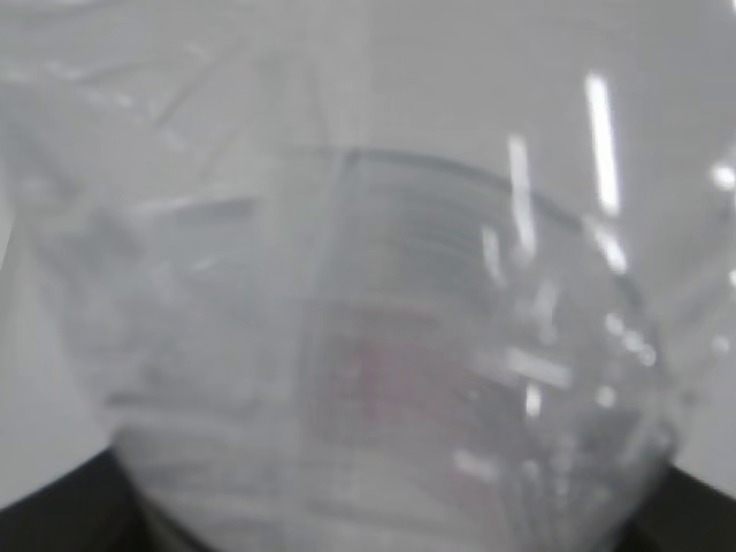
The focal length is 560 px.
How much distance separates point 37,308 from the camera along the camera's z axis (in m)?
0.439

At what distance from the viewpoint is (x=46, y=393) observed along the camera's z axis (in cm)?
42.2

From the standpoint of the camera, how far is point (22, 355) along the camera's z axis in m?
0.430

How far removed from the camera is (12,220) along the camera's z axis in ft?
1.400

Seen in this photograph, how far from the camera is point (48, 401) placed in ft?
1.379

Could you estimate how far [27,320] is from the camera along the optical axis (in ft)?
1.435

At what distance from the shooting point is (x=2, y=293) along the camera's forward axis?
0.442 meters

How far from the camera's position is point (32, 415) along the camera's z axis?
41.7cm
